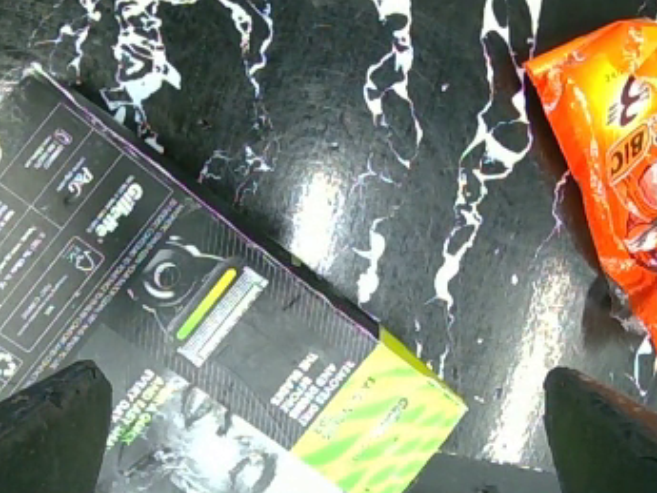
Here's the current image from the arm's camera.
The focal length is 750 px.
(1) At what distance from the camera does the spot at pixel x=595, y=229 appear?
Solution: It's roughly 30.7cm from the lens.
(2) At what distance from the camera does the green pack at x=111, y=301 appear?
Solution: It's roughly 22.7cm from the lens.
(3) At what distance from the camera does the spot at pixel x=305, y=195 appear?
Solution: It's roughly 29.0cm from the lens.
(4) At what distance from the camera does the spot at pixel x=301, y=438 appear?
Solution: It's roughly 24.8cm from the lens.
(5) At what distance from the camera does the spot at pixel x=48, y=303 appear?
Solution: It's roughly 22.3cm from the lens.
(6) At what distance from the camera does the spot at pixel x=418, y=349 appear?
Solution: It's roughly 31.0cm from the lens.
